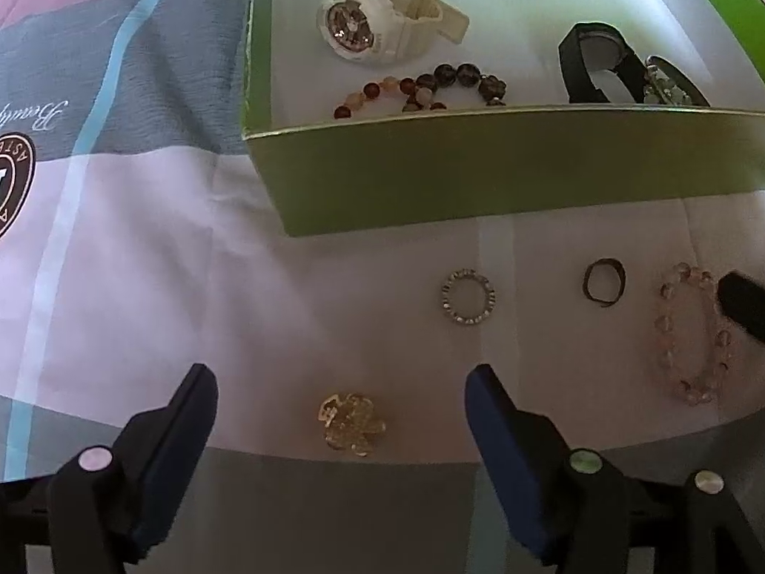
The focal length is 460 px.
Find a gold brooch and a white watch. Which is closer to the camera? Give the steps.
Gold brooch: at (349, 423), depth ≈ 16.0 cm
White watch: at (376, 15), depth ≈ 18.8 cm
Depths: 16.0 < 18.8
Closer to the camera: gold brooch
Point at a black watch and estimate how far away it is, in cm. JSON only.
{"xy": [597, 63], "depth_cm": 20.2}
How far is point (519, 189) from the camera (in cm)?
16.5
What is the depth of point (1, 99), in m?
0.25
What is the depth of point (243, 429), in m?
0.16
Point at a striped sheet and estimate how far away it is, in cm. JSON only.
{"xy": [116, 242], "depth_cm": 19.6}
